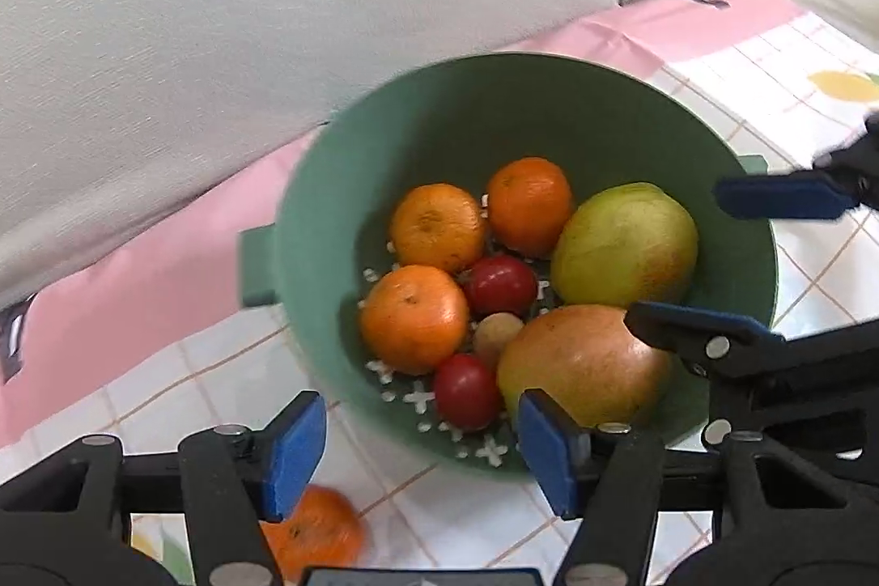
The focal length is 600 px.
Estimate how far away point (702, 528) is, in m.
0.224
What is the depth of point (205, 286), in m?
0.308
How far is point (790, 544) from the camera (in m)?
0.058
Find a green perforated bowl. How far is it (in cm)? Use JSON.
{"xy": [451, 122], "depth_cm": 29.3}
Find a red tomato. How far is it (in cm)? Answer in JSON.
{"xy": [469, 400], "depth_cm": 24.3}
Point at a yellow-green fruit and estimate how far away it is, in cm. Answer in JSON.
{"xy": [626, 247], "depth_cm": 24.0}
